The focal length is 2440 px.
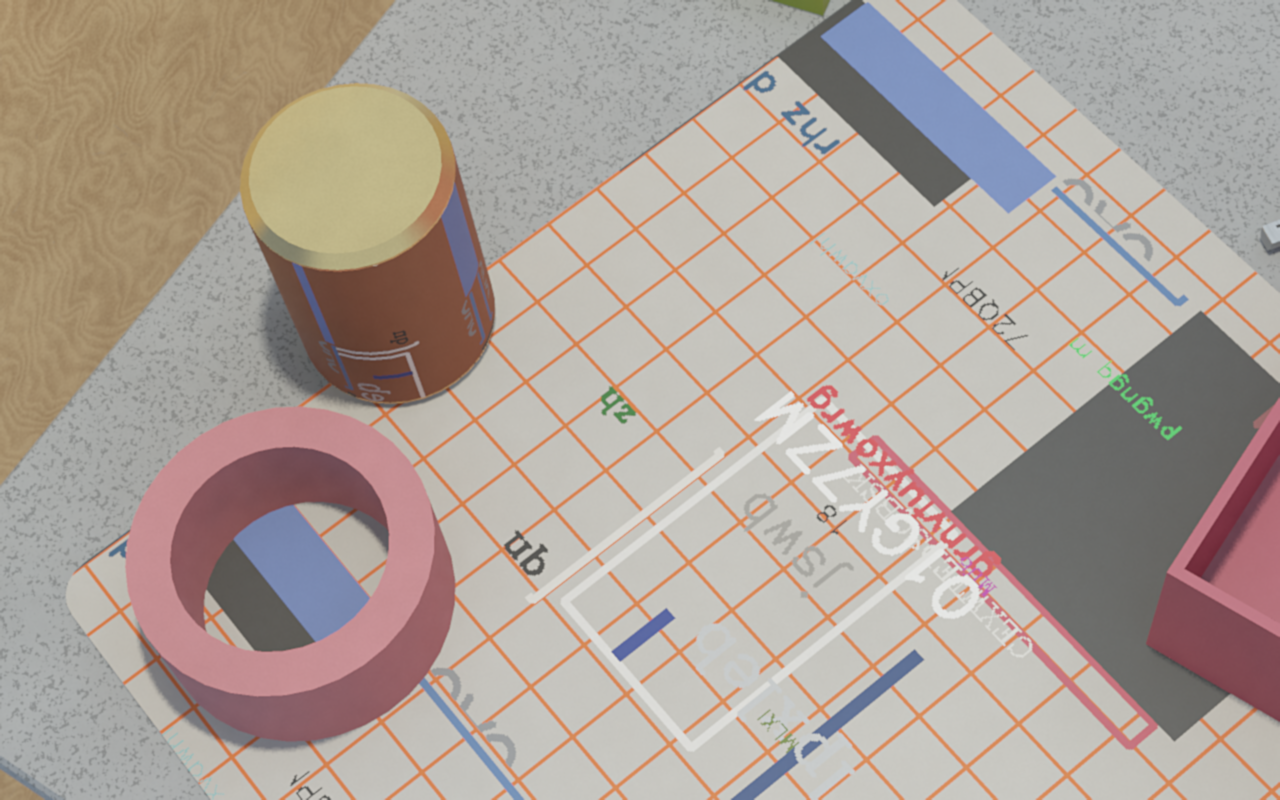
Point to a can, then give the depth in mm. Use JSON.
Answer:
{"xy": [370, 241], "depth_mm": 813}

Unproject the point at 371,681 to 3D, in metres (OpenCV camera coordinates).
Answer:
(-0.091, 0.095, 0.827)

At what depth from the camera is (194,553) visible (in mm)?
864

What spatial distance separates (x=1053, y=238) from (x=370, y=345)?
0.260 metres

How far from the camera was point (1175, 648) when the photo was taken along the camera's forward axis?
83.1 centimetres

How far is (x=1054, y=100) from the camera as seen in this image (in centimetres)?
94.4

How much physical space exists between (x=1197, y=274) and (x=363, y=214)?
12.31 inches

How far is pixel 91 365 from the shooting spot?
1.293m

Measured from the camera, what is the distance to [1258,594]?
84.6 centimetres

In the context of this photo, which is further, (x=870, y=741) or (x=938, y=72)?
(x=938, y=72)

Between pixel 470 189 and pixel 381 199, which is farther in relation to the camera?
pixel 470 189

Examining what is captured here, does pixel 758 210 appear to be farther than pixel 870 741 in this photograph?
Yes

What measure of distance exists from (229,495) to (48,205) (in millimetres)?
371

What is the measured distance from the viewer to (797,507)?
877 millimetres

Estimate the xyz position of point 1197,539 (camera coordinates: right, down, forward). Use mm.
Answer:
(180, 45, 789)

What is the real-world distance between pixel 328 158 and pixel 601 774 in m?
0.231

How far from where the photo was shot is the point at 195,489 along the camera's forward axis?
2.778 ft

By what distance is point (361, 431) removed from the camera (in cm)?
85.1
